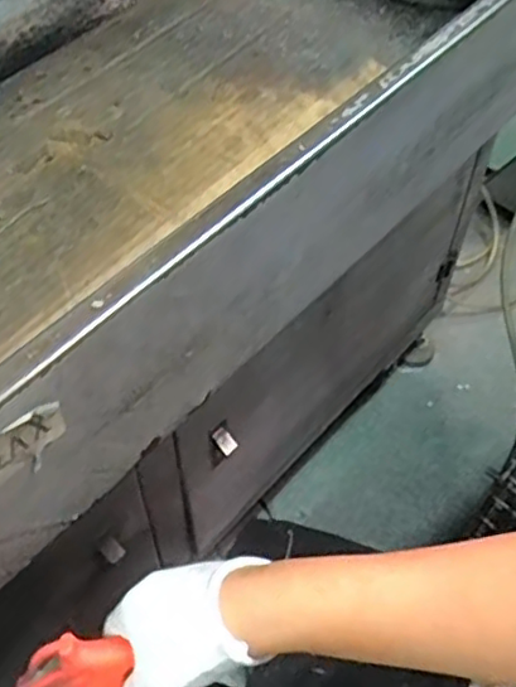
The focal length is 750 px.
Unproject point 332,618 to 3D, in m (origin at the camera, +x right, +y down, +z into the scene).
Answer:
(0.037, 0.139, 0.381)

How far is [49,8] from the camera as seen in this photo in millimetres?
584

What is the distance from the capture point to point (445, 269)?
1.176 m

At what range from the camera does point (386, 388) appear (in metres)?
1.338

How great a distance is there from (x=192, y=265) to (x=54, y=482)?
0.141m

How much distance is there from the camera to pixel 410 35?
1.820 ft

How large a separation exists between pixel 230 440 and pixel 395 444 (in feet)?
1.809

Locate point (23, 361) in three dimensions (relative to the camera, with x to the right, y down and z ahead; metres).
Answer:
(-0.108, 0.008, 0.340)

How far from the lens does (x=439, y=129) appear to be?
572mm

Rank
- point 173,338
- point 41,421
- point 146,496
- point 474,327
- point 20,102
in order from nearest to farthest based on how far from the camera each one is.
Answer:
1. point 41,421
2. point 173,338
3. point 20,102
4. point 146,496
5. point 474,327

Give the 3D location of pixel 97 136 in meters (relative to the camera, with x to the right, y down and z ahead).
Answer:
(-0.097, -0.126, 0.448)

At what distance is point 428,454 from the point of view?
130.2cm

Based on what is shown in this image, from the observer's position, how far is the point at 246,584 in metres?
0.397

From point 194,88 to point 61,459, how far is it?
24.9cm

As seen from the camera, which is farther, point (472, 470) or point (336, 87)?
point (472, 470)

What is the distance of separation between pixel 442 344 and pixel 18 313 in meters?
1.153

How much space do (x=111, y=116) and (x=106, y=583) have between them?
0.516 m

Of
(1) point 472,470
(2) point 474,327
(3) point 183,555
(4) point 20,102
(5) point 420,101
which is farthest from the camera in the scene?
(2) point 474,327

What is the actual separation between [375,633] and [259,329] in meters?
0.211

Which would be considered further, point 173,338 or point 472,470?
point 472,470

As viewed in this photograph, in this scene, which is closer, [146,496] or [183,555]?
[146,496]

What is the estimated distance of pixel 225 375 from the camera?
1.652ft

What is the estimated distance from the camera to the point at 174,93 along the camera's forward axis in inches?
18.75
